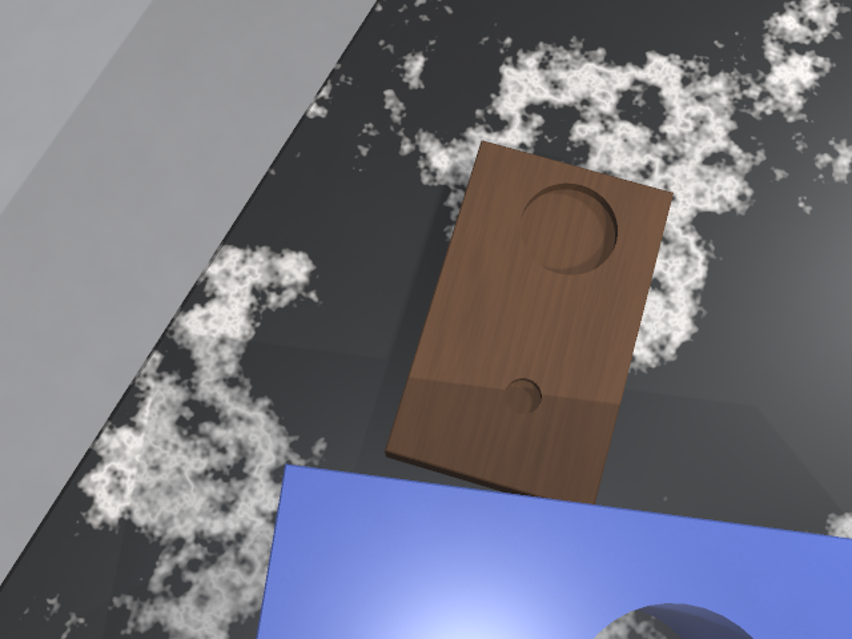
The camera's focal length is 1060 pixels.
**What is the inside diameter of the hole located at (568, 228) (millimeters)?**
approximately 33 mm

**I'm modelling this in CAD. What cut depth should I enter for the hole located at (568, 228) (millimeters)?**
approximately 5 mm

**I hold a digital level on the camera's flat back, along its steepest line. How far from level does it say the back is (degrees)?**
approximately 16°

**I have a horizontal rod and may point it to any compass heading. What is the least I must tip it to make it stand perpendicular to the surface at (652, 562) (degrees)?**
approximately 90°

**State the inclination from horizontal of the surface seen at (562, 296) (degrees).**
approximately 0°

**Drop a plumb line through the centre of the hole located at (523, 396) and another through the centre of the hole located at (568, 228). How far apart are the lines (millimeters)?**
approximately 61 mm

